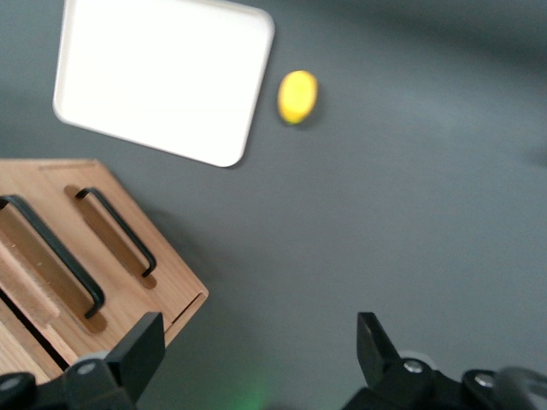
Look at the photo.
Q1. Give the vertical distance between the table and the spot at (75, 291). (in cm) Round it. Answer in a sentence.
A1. It's 26 centimeters up.

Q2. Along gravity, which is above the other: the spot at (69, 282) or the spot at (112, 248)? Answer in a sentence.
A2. It's the spot at (69, 282).

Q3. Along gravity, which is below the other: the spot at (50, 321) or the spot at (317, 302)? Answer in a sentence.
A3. The spot at (317, 302) is lower.

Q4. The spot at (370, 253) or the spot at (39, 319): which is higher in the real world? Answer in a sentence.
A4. The spot at (39, 319) is higher.

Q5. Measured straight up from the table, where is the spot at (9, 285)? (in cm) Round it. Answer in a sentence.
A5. Its height is 30 centimeters.

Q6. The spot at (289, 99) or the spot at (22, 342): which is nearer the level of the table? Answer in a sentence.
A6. It's the spot at (289, 99).

